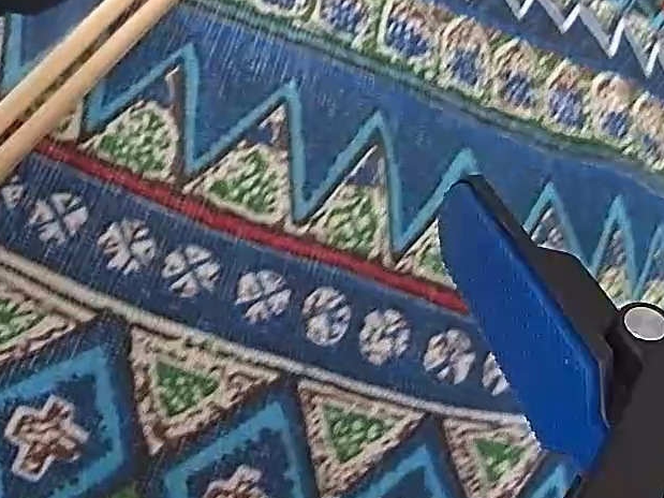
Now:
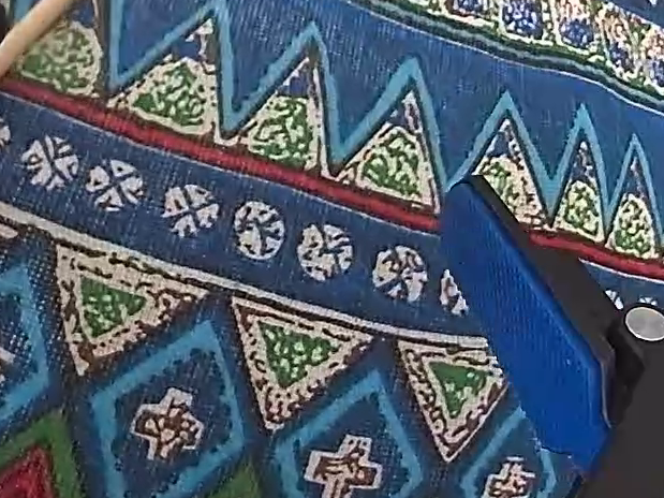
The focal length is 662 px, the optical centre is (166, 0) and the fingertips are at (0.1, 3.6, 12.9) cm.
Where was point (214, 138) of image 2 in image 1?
[286, 226]
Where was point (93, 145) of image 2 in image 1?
[170, 230]
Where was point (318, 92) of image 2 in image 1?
[383, 182]
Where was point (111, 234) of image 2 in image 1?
[186, 318]
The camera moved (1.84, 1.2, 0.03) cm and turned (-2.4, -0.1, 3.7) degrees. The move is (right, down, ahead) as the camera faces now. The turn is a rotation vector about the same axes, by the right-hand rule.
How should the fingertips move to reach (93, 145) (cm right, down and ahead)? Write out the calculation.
In image 1: (170, 230)
Lens distortion: small
With the camera's turn undone = (170, 230) rotated by (2.4, 0.1, -3.7) degrees = (185, 199)
Parallax in x = 185 − 93 = 92 px
Pixels from centre = 185 − 166 = 19 px
Depth = (focal length × move right − pixels from centre × move ahead) ÷ parallax = (662 × 1.84 − 19 × 0.03) ÷ 92 = (1218.08 − 0.57) ÷ 92 = 1217.51 ÷ 92 = 13.2 cm
Right of the camera = (x − centre x) × depth ÷ focal length = (93 − 166) × 13.2 ÷ 662 = -1.5 cm
Down from the camera = (y − centre y) × depth ÷ focal length = (145 − 0) × 13.2 ÷ 662 = 2.9 cm
Offset = (right, down, depth) − fingertips = (-1.5, 2.9, 13.2) − (0.1, 3.6, 12.9) = (-1.6, -0.7, 0.3) cm
Between the fingers? maybe
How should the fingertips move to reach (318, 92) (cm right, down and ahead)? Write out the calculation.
In image 1: (383, 182)
Lens distortion: too large to triangulate
Estimated depth ≈ 14.1 cm
Right of the camera = (x − centre x) × depth ÷ focal length = (318 − 166) × 14.1 ÷ 662 = 3.2 cm
Down from the camera = (y − centre y) × depth ÷ focal length = (92 − 0) × 14.1 ÷ 662 = 2.0 cm
Offset = (right, down, depth) − fingertips = (3.2, 2.0, 14.1) − (0.1, 3.6, 12.9) = (3.1, -1.6, 1.2) cm
Between the fingers? no
